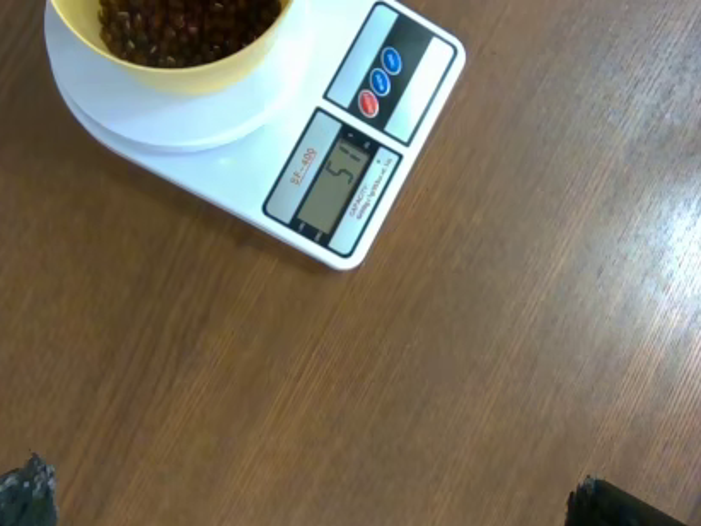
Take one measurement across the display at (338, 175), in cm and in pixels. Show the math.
Real size ≈ 5.0 cm
Edge pixels: (312, 225), (354, 147)
Apparent size = √((354 - 312)² + (225 - 147)²) = 89 px
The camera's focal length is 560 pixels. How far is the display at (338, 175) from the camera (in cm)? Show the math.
Depth = focal length × real size / apparent size = 560 × 5.0 / 89 = 31.5 cm
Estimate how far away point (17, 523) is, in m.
0.08
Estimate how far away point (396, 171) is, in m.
0.31
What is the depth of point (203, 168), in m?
0.30
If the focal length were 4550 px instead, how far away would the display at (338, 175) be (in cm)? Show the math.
Depth = focal length × real size / apparent size = 4550 × 5.0 / 89 = 255.6 cm
